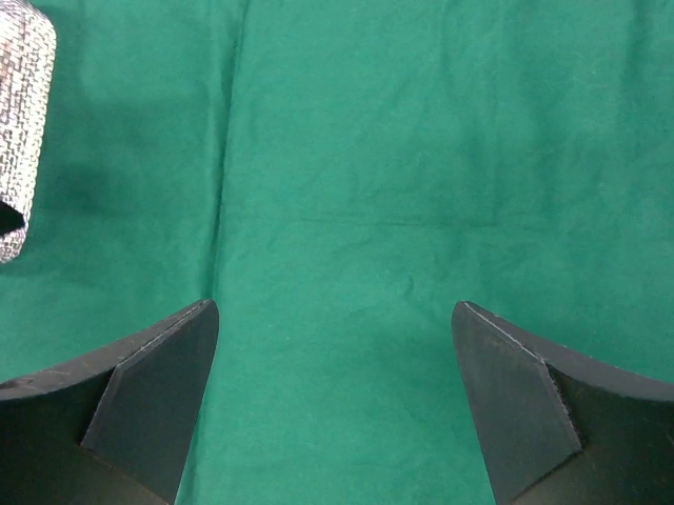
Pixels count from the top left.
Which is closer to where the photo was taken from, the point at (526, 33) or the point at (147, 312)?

the point at (526, 33)

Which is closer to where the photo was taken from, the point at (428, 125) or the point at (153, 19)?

the point at (428, 125)

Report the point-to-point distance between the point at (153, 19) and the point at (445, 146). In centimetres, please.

roughly 28.5 centimetres

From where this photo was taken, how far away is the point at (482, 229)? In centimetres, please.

roughly 30.4 centimetres

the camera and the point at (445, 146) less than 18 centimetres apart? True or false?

false

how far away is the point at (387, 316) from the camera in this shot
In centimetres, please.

roughly 31.4 centimetres

